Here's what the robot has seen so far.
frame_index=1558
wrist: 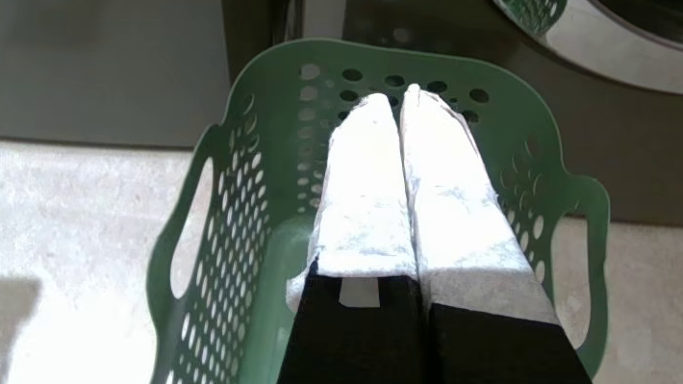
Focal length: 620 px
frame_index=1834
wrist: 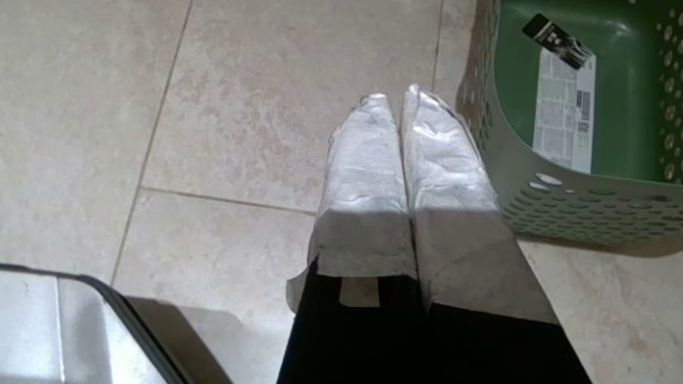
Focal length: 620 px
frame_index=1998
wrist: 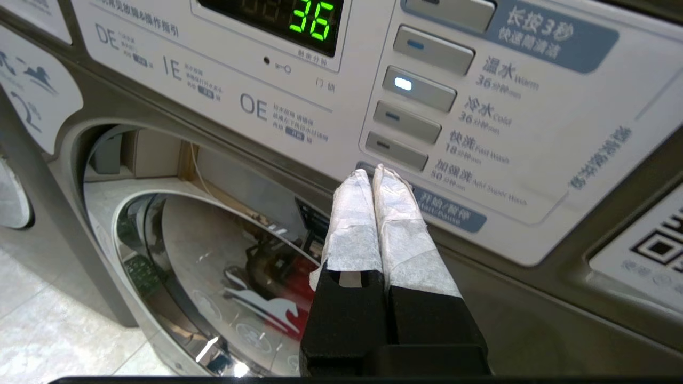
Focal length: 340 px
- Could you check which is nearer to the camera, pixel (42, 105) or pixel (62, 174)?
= pixel (42, 105)
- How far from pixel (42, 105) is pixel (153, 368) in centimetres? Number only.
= 78.7
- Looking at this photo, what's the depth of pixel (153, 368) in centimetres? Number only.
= 86.0
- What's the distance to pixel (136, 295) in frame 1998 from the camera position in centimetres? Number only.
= 52.1
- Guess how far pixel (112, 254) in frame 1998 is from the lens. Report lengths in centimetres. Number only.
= 47.1
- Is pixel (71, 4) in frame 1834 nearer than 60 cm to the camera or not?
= No.
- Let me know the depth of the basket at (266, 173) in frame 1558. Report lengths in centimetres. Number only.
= 64.0
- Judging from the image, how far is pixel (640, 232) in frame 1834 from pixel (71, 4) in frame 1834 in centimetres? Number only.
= 75.9
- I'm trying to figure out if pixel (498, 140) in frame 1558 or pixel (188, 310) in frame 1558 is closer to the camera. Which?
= pixel (188, 310) in frame 1558
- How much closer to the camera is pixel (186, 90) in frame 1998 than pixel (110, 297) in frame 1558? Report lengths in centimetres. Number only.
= 53.3
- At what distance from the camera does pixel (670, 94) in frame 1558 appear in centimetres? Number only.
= 56.7
